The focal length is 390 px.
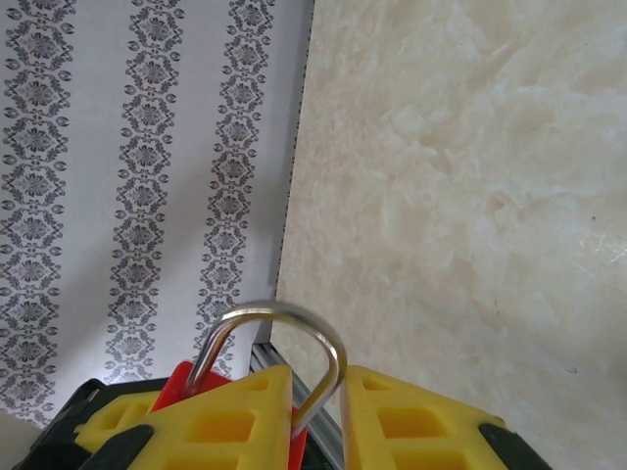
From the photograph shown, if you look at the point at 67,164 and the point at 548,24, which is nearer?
the point at 548,24

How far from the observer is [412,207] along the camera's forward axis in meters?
0.337

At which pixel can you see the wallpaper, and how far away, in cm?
(147, 147), 56.7 cm

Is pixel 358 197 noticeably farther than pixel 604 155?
Yes

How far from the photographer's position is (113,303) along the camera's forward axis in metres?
0.584

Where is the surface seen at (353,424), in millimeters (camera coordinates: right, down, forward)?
(7, 34, 69)

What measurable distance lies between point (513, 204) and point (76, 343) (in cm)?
60.9

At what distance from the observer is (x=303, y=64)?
64.6 cm

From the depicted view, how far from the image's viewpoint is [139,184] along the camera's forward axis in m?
0.571

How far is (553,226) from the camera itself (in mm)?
225

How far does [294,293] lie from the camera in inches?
21.66

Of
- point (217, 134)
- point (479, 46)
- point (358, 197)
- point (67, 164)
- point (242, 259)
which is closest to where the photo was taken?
point (479, 46)

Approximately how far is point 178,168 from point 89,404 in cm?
48.3

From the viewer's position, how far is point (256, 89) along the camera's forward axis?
62.1cm

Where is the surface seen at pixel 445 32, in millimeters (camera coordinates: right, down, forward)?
(108, -170, 314)

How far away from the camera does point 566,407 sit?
21.2cm

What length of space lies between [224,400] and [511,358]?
0.747ft

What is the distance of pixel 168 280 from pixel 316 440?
0.336 m
